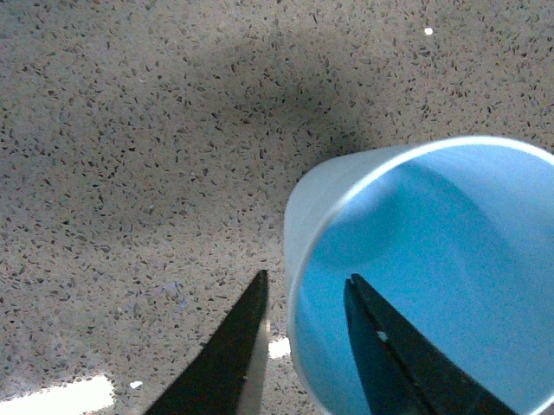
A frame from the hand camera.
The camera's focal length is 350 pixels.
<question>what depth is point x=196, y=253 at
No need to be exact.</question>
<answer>15cm</answer>
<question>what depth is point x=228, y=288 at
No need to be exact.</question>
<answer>16cm</answer>
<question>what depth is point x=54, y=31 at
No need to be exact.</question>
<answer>14cm</answer>
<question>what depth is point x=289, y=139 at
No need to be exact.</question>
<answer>15cm</answer>
